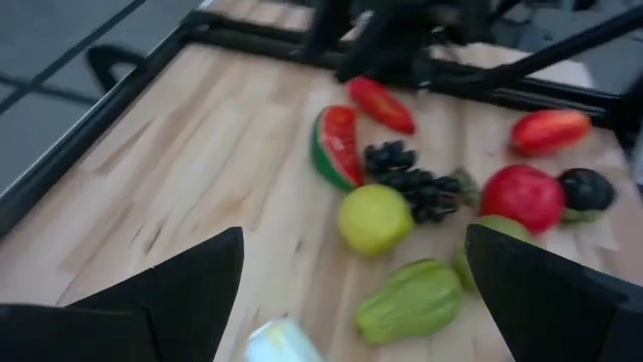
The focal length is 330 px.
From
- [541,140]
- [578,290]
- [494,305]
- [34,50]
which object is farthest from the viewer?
[34,50]

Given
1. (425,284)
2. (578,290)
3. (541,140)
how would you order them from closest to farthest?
(578,290) → (425,284) → (541,140)

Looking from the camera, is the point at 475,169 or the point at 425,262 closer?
the point at 425,262

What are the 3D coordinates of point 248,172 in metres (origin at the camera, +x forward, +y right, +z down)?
(0.415, -0.097, -0.015)

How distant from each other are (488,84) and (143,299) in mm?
572

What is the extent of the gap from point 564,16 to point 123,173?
10.879 ft

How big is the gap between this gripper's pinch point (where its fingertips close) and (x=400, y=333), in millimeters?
212

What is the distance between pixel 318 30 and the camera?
288 millimetres

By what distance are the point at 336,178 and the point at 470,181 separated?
0.518ft

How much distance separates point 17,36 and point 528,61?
9.123 ft

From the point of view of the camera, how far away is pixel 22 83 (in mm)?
1737

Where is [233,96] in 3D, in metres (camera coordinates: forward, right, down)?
(0.498, -0.140, -0.135)

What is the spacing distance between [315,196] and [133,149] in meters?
0.250

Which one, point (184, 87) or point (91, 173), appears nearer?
point (91, 173)

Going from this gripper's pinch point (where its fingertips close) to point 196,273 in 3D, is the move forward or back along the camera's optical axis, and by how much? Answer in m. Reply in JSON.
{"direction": "back", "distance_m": 0.035}

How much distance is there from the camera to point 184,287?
0.070 m

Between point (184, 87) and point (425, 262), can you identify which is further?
point (184, 87)

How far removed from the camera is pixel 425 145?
1.525ft

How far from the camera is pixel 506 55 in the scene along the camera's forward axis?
2.042ft

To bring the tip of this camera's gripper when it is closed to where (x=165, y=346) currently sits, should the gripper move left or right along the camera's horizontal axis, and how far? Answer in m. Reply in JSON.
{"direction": "left", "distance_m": 0.042}

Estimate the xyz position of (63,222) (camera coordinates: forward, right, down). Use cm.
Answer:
(35.6, -28.8, 4.3)

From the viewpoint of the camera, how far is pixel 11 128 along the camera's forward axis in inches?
60.26

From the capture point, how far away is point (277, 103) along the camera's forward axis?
0.496m

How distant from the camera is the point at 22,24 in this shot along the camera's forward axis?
208.4cm

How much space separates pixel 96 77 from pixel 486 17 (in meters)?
0.555

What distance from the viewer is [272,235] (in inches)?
14.34

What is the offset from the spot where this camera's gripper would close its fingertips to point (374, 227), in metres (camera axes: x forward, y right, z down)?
(0.208, 0.038, 0.023)
